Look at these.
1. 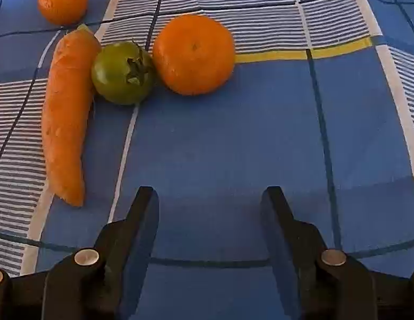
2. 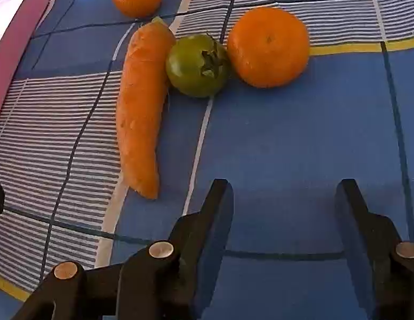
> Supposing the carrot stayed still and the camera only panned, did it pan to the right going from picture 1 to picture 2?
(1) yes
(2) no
(2)
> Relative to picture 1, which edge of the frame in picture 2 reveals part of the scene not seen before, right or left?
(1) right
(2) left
(2)
